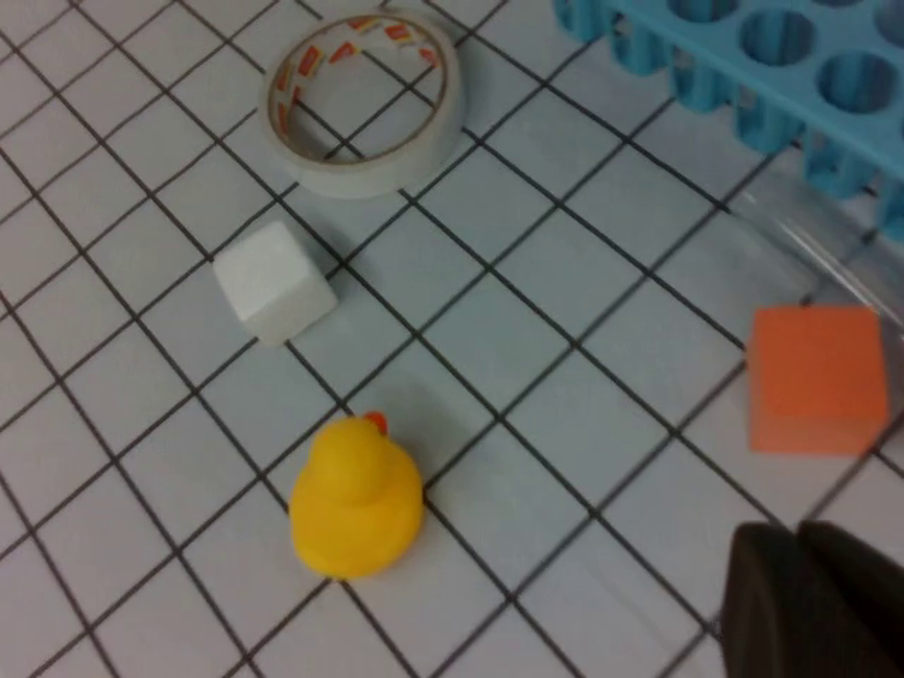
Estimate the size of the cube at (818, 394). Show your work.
True span ~ 6.1 cm
Edges: (818, 305), (818, 455)
Span in the image = 455 - 305 = 150 px
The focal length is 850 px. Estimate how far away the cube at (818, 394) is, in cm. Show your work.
Depth = focal length * true span / span in the image = 850 * 6.1 / 150 = 34.6 cm
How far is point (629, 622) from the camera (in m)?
0.337
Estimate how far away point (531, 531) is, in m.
0.359
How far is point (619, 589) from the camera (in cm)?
34.3
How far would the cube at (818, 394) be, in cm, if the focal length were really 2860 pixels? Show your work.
Depth = focal length * true span / span in the image = 2860 * 6.1 / 150 = 116.3 cm
